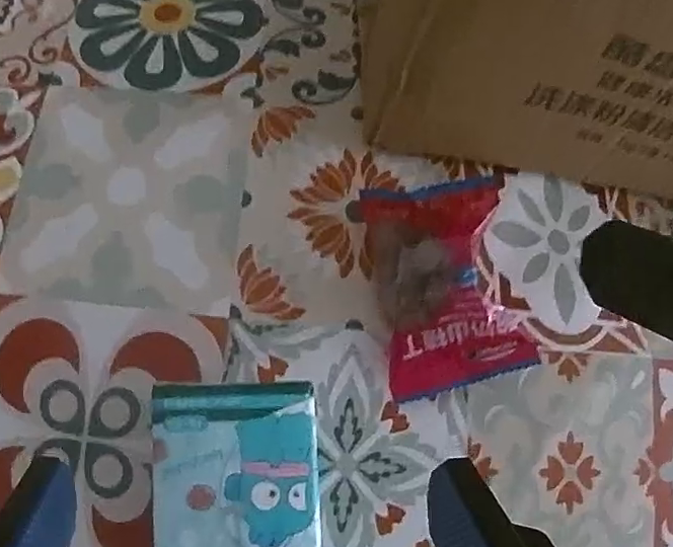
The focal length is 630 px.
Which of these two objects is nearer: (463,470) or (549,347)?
(463,470)

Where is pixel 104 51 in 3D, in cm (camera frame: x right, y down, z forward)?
(-10.5, -10.6, 26.5)

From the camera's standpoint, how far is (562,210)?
0.910ft

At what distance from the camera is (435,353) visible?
226 millimetres

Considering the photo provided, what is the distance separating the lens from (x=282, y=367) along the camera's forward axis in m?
0.225

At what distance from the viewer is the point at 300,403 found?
0.195 metres

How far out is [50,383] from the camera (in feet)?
0.678

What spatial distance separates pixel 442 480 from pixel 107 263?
6.43 inches

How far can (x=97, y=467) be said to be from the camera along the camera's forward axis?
0.654 feet

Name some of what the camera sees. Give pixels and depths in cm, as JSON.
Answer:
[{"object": "blue tissue pack", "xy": [236, 496], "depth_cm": 17.9}]

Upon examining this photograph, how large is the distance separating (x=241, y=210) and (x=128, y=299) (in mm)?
58

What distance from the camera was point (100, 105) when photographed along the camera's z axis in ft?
0.830

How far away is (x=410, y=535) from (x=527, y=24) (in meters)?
0.181

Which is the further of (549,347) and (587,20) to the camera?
(549,347)

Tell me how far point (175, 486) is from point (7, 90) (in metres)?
0.195

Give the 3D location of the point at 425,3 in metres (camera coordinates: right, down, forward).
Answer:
(0.030, -0.086, 0.185)

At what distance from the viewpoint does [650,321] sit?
0.113 metres

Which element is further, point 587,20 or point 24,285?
point 24,285
